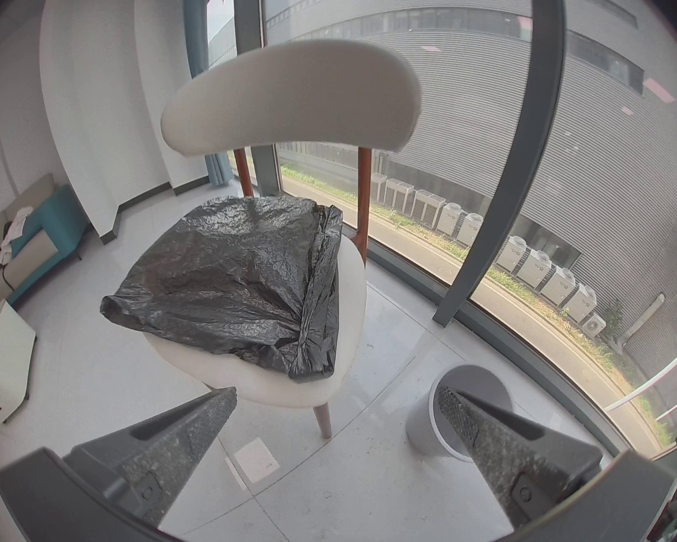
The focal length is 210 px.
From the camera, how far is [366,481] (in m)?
0.405

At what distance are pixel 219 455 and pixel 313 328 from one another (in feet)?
1.924

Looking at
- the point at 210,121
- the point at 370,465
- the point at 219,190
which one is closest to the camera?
the point at 210,121

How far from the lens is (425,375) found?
2.095 ft

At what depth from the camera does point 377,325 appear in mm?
787

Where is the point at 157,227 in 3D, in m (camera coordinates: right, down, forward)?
(-1.449, -0.382, 1.353)

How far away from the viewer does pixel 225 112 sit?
310 mm

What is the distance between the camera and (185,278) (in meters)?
0.275

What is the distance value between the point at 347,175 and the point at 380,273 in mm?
533

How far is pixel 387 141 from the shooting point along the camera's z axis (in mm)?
282

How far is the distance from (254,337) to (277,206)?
27.9 centimetres

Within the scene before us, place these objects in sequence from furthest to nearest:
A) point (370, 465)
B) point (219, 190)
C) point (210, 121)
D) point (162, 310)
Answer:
point (219, 190) → point (370, 465) → point (210, 121) → point (162, 310)

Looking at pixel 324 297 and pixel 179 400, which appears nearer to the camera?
pixel 324 297

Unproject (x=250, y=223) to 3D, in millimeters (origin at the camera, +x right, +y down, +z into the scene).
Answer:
(-153, -86, 351)

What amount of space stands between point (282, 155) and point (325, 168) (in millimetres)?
451

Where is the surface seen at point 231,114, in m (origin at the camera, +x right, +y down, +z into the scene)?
(-0.194, -0.294, 0.315)

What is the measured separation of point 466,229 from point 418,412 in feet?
2.112

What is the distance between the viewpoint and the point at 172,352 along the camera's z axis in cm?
23.3

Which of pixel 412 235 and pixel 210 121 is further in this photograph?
pixel 412 235

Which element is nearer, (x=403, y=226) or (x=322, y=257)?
(x=322, y=257)

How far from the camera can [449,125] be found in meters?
0.599

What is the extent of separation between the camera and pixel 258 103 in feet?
1.006

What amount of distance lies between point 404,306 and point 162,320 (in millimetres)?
819
